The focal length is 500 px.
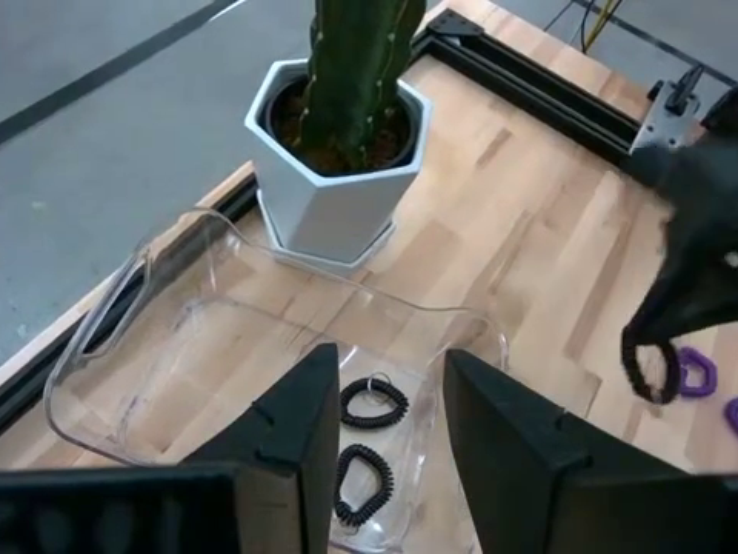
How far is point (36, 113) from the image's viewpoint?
4.914ft

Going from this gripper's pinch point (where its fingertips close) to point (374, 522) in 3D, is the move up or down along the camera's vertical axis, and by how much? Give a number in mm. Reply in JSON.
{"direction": "down", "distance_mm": 160}

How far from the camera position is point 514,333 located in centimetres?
46.9

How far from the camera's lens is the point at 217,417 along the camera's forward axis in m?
0.378

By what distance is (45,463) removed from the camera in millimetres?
338

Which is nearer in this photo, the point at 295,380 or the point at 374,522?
the point at 295,380

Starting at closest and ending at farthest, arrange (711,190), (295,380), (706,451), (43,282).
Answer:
(295,380) → (711,190) → (706,451) → (43,282)

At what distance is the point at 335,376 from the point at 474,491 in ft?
0.104

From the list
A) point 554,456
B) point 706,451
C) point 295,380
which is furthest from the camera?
point 706,451

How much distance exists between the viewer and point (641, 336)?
0.335 meters

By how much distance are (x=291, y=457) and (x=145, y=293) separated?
1.294 ft

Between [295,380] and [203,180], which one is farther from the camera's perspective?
[203,180]

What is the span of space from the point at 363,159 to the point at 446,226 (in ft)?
0.427

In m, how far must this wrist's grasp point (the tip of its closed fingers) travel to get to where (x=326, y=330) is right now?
0.327

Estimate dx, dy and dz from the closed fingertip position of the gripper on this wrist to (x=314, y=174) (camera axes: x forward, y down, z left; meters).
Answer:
(0.312, -0.107, 0.053)

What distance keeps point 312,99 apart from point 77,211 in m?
1.242

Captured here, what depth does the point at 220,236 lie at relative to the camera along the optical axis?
45.6 cm

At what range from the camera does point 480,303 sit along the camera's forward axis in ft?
1.565

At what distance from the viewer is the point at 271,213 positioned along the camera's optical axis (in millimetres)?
469

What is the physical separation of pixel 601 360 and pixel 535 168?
0.235 meters

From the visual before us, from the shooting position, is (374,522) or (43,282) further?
(43,282)

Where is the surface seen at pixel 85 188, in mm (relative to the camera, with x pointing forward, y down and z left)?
(1403, -255, 818)

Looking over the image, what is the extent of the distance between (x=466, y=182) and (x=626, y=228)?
0.189m

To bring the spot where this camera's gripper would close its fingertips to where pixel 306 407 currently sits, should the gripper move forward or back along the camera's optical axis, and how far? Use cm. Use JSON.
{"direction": "back", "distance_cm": 3.4}

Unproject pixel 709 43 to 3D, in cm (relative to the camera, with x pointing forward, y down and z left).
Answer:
(223.5, -103.0, -150.2)

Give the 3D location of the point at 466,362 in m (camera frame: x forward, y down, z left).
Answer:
(0.098, 0.017, -0.019)

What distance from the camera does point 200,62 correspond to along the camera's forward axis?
1.746 meters
